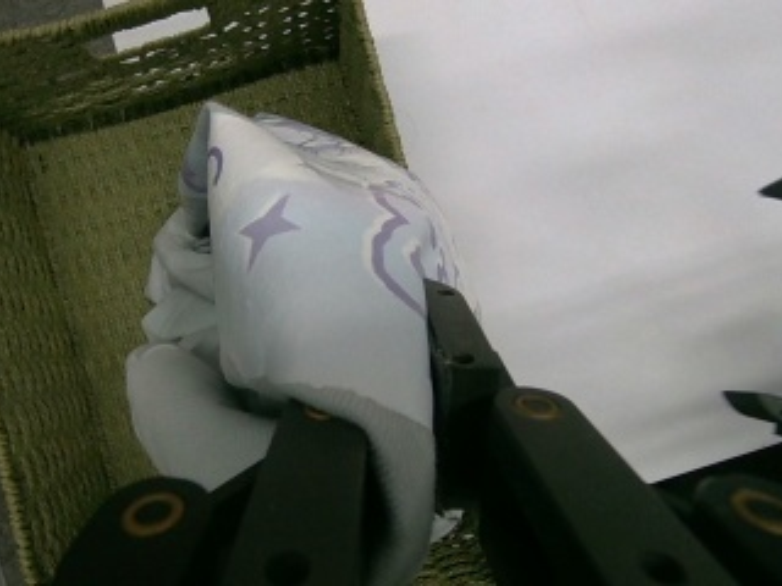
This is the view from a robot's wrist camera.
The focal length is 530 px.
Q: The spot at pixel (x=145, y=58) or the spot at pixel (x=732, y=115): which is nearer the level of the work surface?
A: The spot at pixel (x=732, y=115).
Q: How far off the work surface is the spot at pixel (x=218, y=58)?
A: Roughly 3.8 centimeters.
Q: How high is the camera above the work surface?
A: Roughly 40.6 centimeters.
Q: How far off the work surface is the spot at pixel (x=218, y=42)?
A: Roughly 5.5 centimeters.
